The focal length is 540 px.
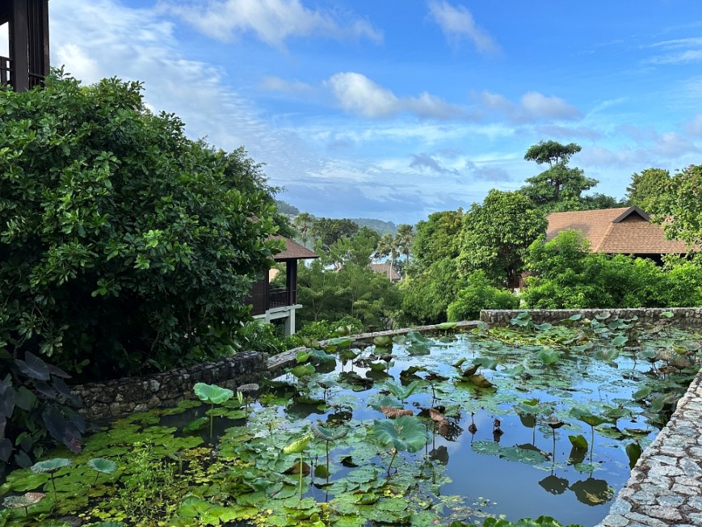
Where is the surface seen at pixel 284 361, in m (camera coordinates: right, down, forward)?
(-0.95, 1.41, 7.74)

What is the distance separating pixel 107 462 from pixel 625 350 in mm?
8407

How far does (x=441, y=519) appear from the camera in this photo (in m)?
3.57

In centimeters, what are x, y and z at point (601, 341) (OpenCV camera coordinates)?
(460, 143, 978)

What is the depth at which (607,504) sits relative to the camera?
3.90 metres

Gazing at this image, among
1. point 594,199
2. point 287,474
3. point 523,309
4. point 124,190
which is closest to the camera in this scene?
point 287,474

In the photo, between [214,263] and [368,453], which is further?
[214,263]

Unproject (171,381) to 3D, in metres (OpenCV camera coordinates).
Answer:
(-2.04, 1.35, 6.19)

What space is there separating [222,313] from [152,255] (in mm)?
1675

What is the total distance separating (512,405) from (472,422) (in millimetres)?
762

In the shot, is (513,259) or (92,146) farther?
(513,259)

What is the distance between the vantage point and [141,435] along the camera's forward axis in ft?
16.7

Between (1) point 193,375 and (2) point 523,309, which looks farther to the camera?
(2) point 523,309

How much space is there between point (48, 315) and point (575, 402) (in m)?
5.67

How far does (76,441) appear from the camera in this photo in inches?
181

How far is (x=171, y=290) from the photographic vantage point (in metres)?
5.41

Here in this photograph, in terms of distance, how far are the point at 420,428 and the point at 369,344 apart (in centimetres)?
509

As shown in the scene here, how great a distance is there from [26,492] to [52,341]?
58.0 inches

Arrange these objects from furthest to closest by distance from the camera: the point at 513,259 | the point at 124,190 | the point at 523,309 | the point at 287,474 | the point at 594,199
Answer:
1. the point at 594,199
2. the point at 513,259
3. the point at 523,309
4. the point at 124,190
5. the point at 287,474

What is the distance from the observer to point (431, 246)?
26.3 meters

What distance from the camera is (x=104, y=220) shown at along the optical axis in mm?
4784

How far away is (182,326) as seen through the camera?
6647 mm

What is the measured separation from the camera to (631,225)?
2295 centimetres
